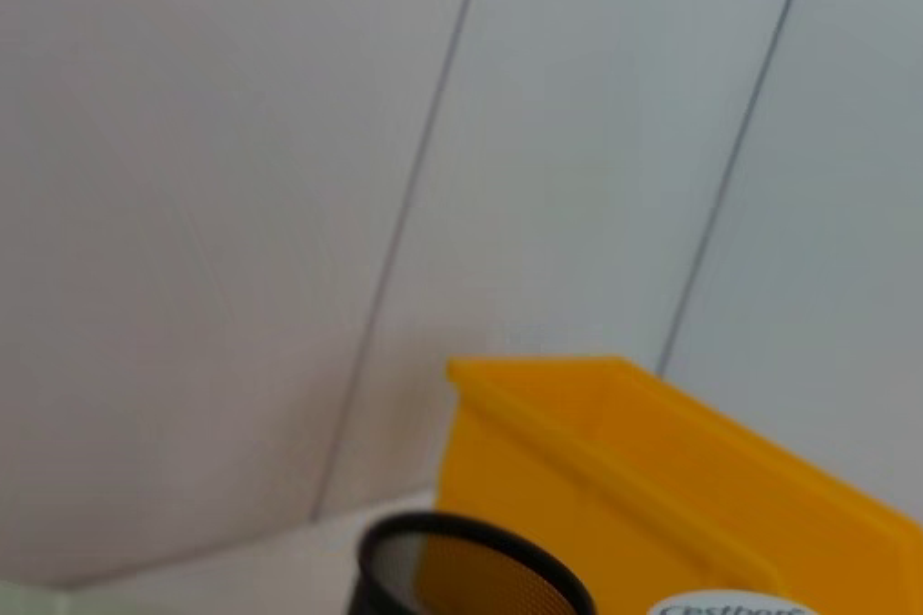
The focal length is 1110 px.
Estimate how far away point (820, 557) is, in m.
0.52
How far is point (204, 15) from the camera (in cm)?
42.9
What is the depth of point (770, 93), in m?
0.87
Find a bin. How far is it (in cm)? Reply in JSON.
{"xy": [670, 472], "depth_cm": 57.8}
